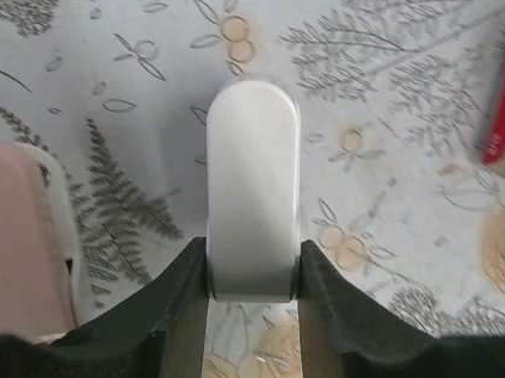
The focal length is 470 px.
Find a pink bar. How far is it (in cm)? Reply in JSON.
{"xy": [0, 240], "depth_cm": 11.1}
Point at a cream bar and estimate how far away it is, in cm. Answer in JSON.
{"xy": [252, 180], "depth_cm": 11.2}
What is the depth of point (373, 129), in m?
0.18
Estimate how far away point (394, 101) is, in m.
0.18
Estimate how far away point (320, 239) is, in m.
0.17
